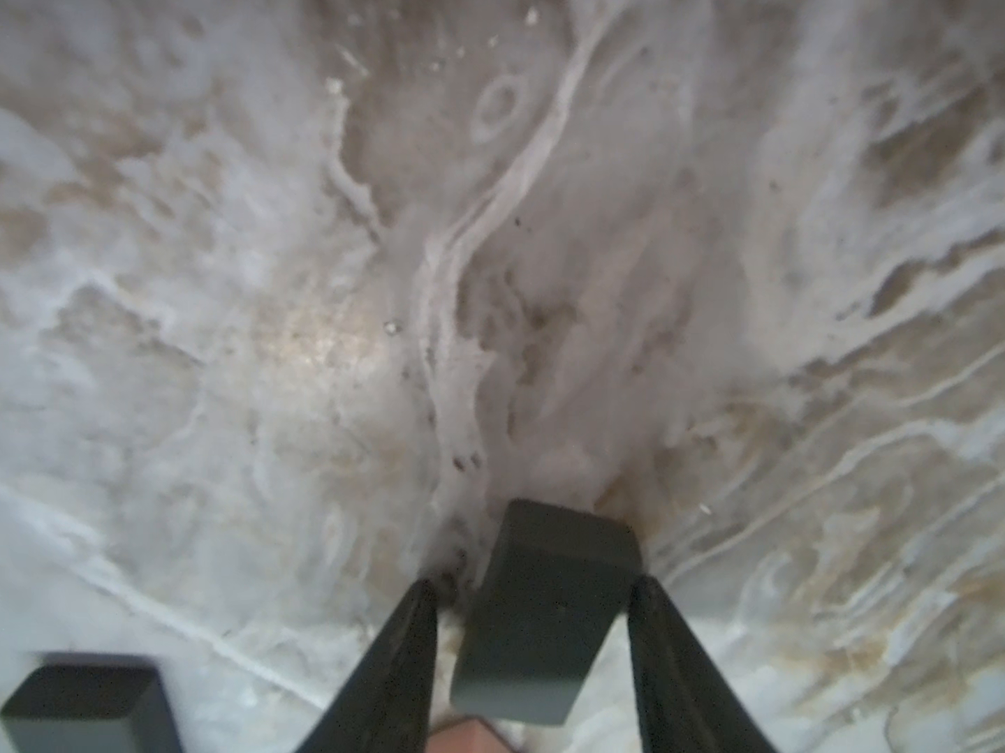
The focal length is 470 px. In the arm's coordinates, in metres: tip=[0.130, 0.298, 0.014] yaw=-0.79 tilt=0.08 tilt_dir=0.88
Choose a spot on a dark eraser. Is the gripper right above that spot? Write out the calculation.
Dark eraser: pixel (543, 644)
Where the gripper would land: (539, 604)
Error right in the picture ~ 0.001 m
Error up in the picture ~ 0.001 m
Picture right, in the arm's axes = (cos(yaw), sin(yaw)) = (cos(-0.79), sin(-0.79)) = (0.704, -0.710)
Picture up, in the arm's axes = (-sin(yaw), cos(yaw)) = (0.710, 0.704)
Move = error right * picture right + error up * picture up = 0.001 * (0.704, -0.710) + 0.001 * (0.710, 0.704) = (0.001, 0.000) m
New position = tip + move = (0.130, 0.298) + (0.001, 0.000) = (0.131, 0.298) m
Distance to move = sqrt(0.001**2 + 0.000**2) = 0.001 m
Lined up (within 0.02 m)? 0.001 < 0.02, so yes
